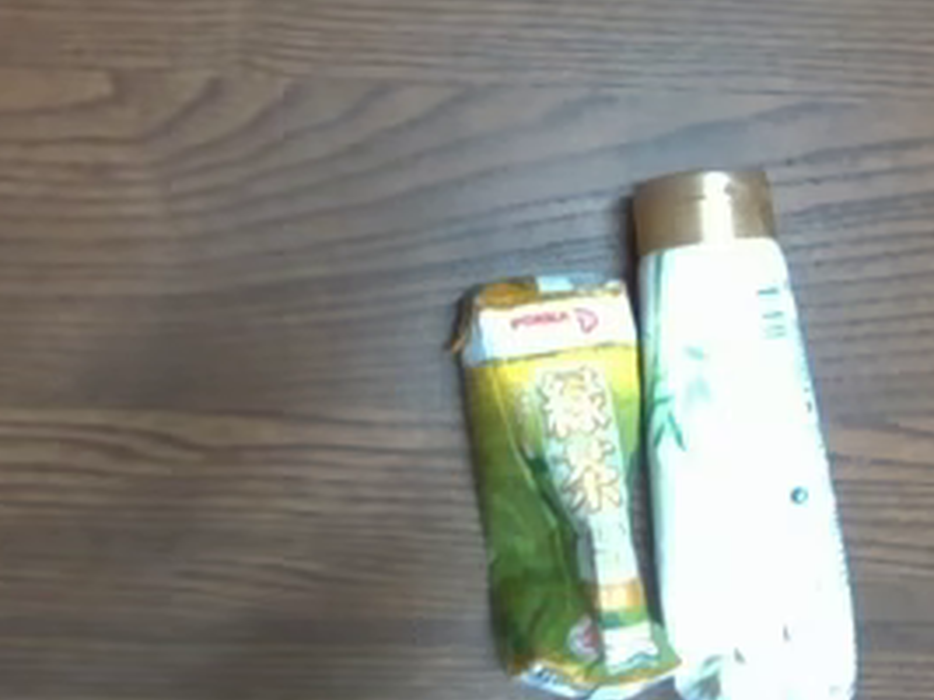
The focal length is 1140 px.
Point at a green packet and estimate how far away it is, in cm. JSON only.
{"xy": [550, 334], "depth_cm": 37.4}
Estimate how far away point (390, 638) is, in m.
0.395
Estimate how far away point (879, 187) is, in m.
0.432
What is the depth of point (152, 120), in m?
0.415
